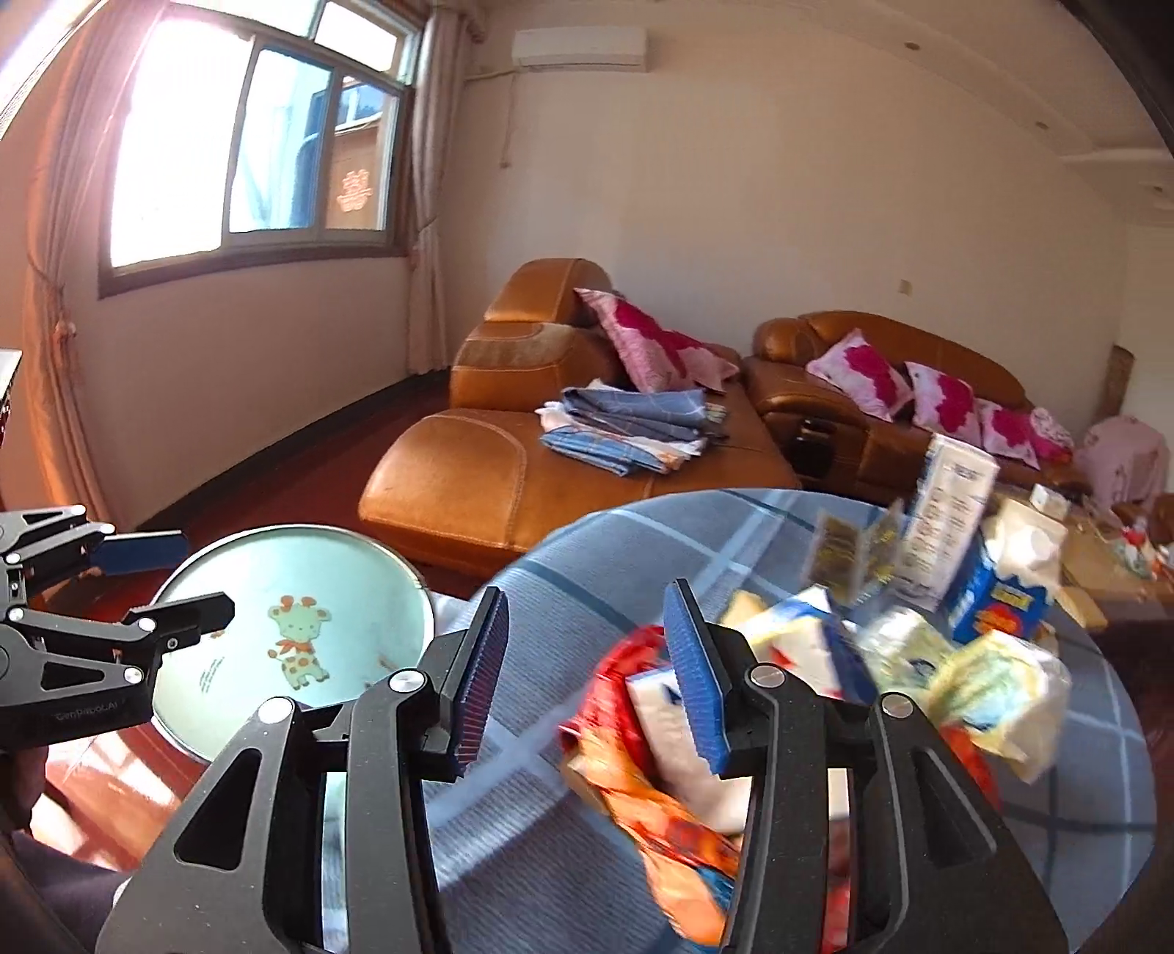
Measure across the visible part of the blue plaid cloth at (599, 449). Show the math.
True size ≈ 26.2 cm
Edge pixels: (550, 431), (663, 473)
Size in the image = sqrt((663 - 550)^2 + (473 - 431)^2) = 121 px
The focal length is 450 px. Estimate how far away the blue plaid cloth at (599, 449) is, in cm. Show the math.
Distance from the camera = focal length * true size / size in the image = 450 * 26.2 / 121 = 97.4 cm
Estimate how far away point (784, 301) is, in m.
2.255
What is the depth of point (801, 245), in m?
2.098
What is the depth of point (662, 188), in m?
2.130
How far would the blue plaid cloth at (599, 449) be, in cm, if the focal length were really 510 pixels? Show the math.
Distance from the camera = focal length * true size / size in the image = 510 * 26.2 / 121 = 110.4 cm
